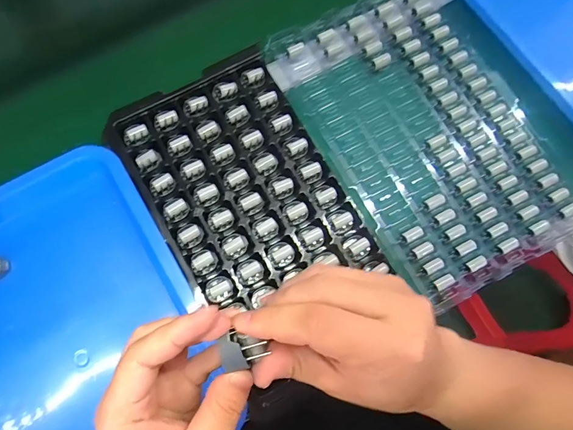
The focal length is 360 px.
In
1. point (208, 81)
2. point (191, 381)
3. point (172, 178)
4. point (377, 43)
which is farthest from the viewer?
point (377, 43)

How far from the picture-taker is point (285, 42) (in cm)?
46.1

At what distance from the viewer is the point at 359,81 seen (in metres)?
0.47

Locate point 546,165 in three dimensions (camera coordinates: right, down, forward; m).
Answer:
(0.289, -0.052, 0.459)

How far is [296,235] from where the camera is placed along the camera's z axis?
38.9cm

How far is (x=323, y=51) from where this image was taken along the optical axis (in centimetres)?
47.4

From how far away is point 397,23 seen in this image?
0.50 meters

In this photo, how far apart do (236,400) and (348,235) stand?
242 mm

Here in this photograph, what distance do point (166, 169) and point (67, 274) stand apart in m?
0.18

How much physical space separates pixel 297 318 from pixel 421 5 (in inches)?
18.83

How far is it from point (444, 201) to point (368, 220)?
0.09 m

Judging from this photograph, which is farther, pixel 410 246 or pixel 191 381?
pixel 410 246

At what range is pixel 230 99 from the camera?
43.0cm

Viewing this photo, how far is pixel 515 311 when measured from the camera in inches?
42.81

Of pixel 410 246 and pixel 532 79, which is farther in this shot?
pixel 532 79

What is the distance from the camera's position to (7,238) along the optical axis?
37.0 centimetres

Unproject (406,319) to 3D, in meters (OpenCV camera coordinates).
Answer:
(0.059, 0.053, 0.188)

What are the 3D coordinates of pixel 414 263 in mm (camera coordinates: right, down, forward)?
(136, 54, 411)

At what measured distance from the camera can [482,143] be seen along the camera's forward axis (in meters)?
0.46

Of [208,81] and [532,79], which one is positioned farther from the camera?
[532,79]

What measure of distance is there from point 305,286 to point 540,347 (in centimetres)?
102.2

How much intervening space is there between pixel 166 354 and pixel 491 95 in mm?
479

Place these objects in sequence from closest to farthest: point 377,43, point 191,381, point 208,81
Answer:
point 191,381
point 208,81
point 377,43
